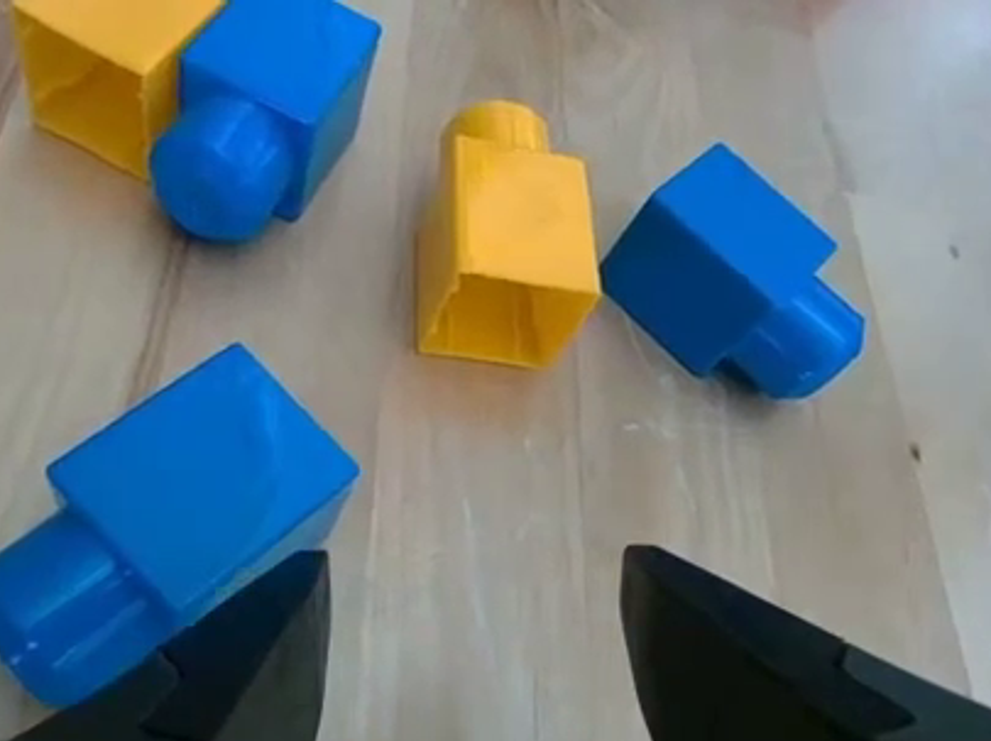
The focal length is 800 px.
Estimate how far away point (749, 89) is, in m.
0.259
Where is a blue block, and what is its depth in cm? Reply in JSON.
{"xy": [204, 487], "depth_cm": 12.3}
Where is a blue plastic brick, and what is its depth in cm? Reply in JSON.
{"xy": [275, 64], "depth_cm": 16.6}
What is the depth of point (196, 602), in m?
0.117
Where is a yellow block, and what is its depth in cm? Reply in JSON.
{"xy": [507, 253], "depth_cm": 15.9}
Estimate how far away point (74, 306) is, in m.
0.166
